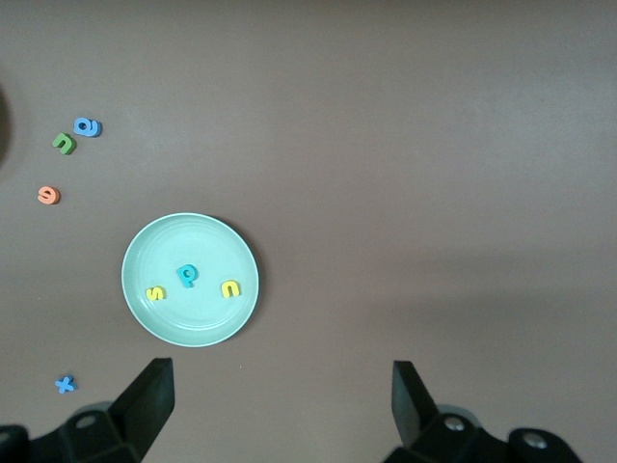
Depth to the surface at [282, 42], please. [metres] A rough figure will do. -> About 0.51 metres.
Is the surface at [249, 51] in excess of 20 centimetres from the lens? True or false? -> true
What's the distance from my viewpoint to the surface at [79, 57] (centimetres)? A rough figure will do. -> Approximately 52 centimetres.
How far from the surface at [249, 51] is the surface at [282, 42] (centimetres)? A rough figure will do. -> Best guess: 5 centimetres.
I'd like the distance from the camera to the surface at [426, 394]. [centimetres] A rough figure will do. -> Roughly 12 centimetres.
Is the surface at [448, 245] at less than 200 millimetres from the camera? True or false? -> false
